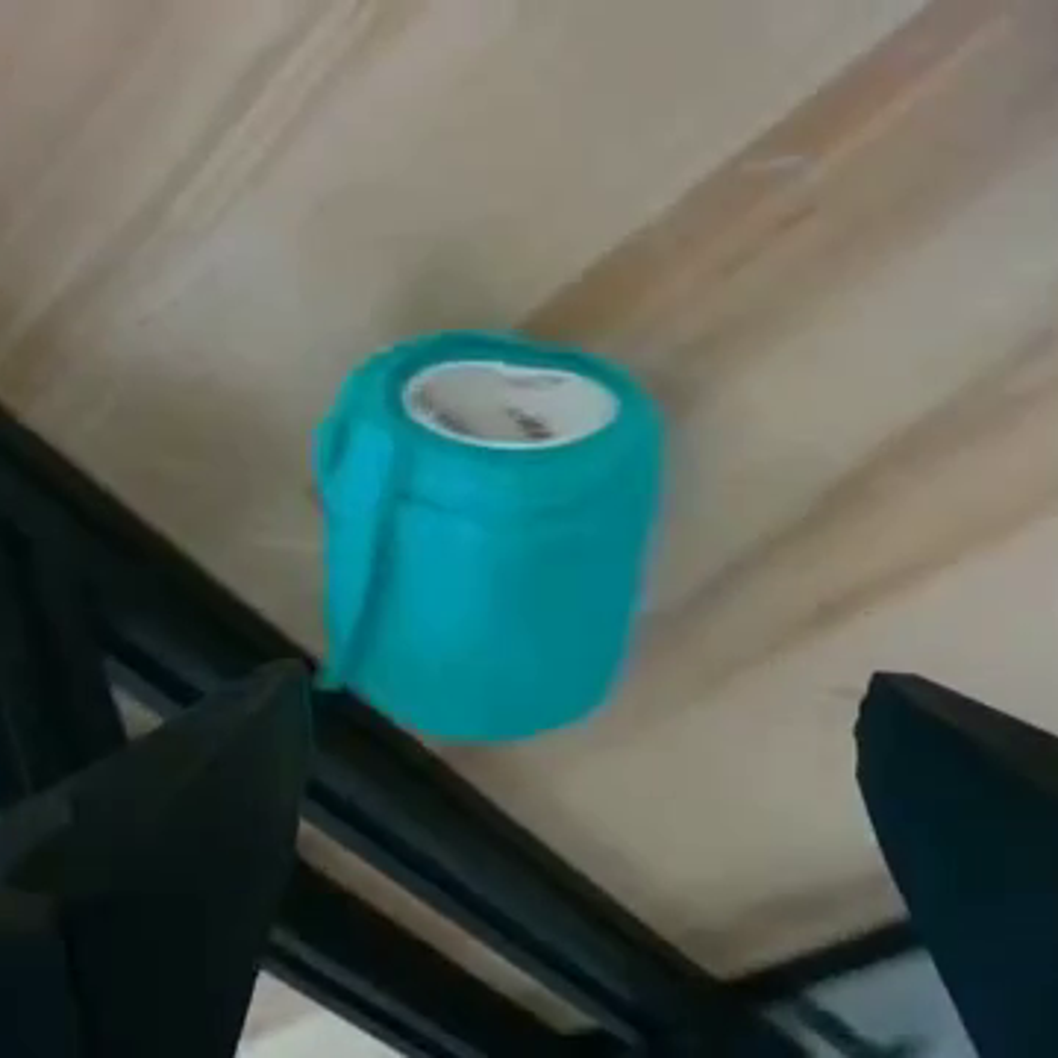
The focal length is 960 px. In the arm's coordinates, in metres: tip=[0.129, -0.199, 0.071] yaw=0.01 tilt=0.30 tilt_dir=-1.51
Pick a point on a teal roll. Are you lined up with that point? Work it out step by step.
Teal roll: at (492, 436)
Where the gripper would land: (562, 525)
Gap right in the image: about -0.010 m
Gap up in the image: about 0.006 m
Image right, in the arm's axes = (cos(yaw), sin(yaw)) = (cos(0.01), sin(0.01)) = (1.000, 0.010)
Image up, in the arm's axes = (-sin(yaw), cos(yaw)) = (-0.010, 1.000)
Move = gap right * image right + gap up * image up = -0.010 * (1.000, 0.010) + 0.006 * (-0.010, 1.000) = (-0.010, 0.006) m
Goal = tip + move = (0.129, -0.199) + (-0.010, 0.006) = (0.119, -0.193) m
Length of the move = sqrt((-0.010)^2 + 0.006^2) = 0.012 m
Lined up (within 0.02 m)? 0.012 < 0.02, so yes
